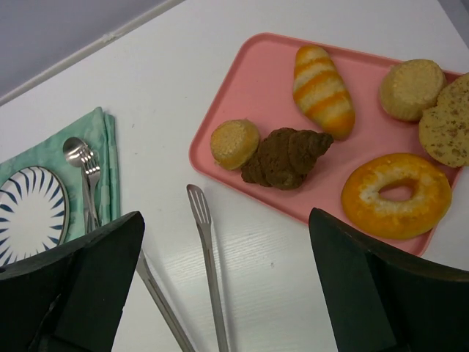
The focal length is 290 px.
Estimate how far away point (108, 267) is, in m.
0.11
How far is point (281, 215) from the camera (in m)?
0.35
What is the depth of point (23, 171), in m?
0.53
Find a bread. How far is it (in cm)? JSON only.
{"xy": [321, 95], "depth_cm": 31.5}
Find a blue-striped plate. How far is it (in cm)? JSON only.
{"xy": [33, 194], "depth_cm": 50.9}
